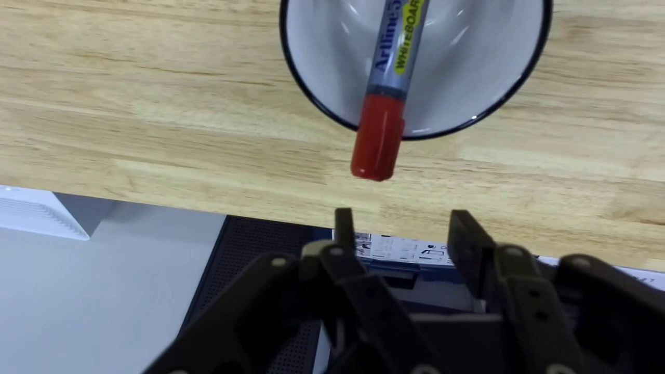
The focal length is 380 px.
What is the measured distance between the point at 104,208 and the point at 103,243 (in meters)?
0.099

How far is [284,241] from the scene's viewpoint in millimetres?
988

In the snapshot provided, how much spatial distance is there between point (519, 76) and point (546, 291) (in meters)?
0.086

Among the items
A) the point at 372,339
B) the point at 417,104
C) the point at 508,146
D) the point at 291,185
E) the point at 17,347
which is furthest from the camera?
the point at 17,347

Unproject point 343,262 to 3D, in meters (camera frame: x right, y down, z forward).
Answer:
(0.003, 0.023, 0.120)

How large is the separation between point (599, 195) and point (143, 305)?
99.6 cm

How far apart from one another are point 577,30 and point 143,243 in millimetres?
1077

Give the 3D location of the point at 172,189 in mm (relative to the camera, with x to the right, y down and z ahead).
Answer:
(-168, 1, 393)

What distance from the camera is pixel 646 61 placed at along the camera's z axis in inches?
8.69

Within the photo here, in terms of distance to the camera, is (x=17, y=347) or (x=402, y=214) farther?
(x=17, y=347)

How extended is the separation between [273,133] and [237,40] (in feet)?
0.265

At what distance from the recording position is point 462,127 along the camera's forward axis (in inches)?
6.57

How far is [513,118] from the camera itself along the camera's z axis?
0.870 feet

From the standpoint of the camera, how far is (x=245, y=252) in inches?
38.79

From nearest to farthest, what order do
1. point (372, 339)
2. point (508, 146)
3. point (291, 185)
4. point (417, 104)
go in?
point (372, 339) < point (417, 104) < point (508, 146) < point (291, 185)

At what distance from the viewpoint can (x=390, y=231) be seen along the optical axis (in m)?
0.395

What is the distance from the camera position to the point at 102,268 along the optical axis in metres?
0.996

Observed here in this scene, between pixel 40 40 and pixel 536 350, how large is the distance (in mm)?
348

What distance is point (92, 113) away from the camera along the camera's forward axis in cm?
32.3

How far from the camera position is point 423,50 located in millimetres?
206

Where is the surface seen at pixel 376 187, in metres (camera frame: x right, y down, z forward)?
(0.038, -0.001, 0.344)

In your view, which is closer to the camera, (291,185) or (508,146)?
(508,146)

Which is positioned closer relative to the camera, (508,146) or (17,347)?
(508,146)
